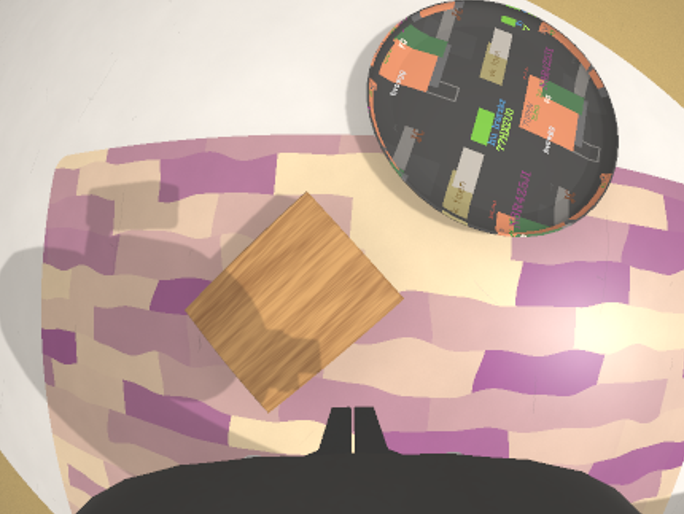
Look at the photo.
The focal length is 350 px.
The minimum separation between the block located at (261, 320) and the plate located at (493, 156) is 3.6 cm.
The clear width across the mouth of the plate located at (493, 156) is 14.1 cm.
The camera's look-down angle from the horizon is 83°.
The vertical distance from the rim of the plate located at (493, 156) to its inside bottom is 1.1 cm.
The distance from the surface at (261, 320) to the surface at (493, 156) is 13.9 cm.
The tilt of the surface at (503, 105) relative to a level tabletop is 0°.
